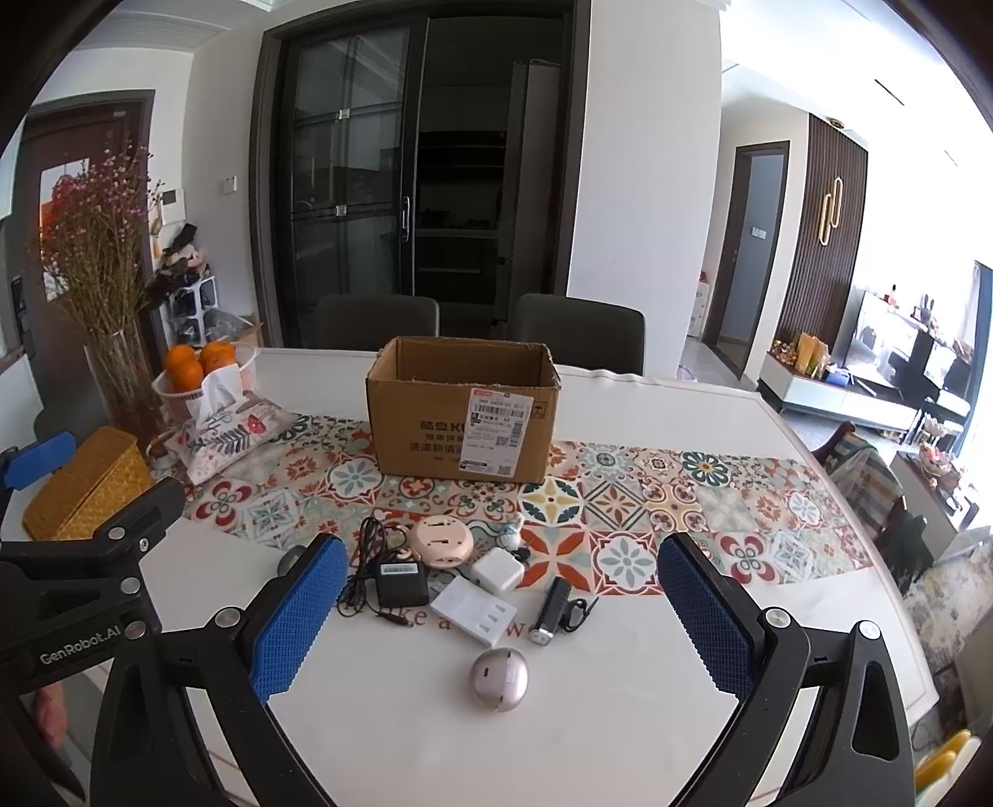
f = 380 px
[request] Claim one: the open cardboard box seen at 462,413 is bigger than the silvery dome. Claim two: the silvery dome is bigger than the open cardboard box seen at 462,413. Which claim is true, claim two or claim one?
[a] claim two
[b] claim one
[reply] [b] claim one
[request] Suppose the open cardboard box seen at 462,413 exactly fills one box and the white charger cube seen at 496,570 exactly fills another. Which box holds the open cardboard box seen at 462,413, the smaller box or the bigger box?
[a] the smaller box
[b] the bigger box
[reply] [b] the bigger box
